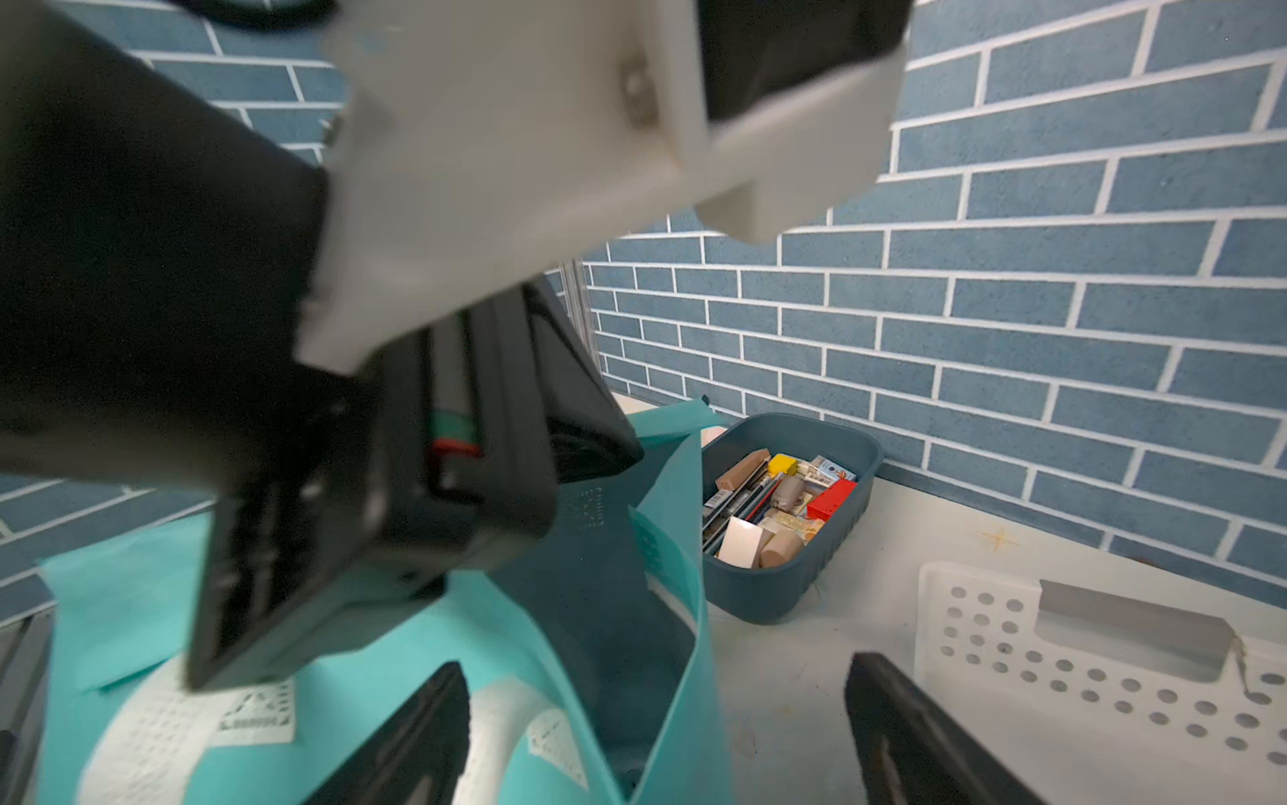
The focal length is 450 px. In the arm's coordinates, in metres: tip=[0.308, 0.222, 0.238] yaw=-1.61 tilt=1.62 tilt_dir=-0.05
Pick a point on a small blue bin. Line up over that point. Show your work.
Small blue bin: at (779, 599)
Spot straight below the gripper: (652, 675)
Gap right in the image ≈ 0.082 m
Gap up in the image ≈ 0.212 m
Image right, in the arm's axes = (cos(yaw), sin(yaw)) = (cos(-1.61), sin(-1.61)) = (-0.039, -0.999)
Image up, in the arm's axes = (-sin(yaw), cos(yaw)) = (0.999, -0.039)
Move = gap right × image right + gap up × image up = 0.082 × (-0.039, -0.999) + 0.212 × (0.999, -0.039) = (0.209, -0.090) m
Target = tip + move = (0.308, 0.222) + (0.209, -0.090) = (0.517, 0.132) m
Distance to move = √(0.209² + (-0.090)²) = 0.228 m
Lined up before the move (within 0.02 m)? 0.228 ≥ 0.02, so no
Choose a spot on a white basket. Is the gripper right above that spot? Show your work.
White basket: at (1086, 669)
Spot straight below the gripper: (652, 675)
Gap right in the image ≈ 0.240 m
Gap up in the image ≈ 0.124 m
Image right, in the arm's axes = (cos(yaw), sin(yaw)) = (cos(-1.61), sin(-1.61)) = (-0.039, -0.999)
Image up, in the arm's axes = (-sin(yaw), cos(yaw)) = (0.999, -0.039)
Move = gap right × image right + gap up × image up = 0.240 × (-0.039, -0.999) + 0.124 × (0.999, -0.039) = (0.115, -0.245) m
Target = tip + move = (0.308, 0.222) + (0.115, -0.245) = (0.423, -0.023) m
Distance to move = √(0.115² + (-0.245)²) = 0.271 m
Lined up (within 0.02 m)? 0.271 ≥ 0.02, so no
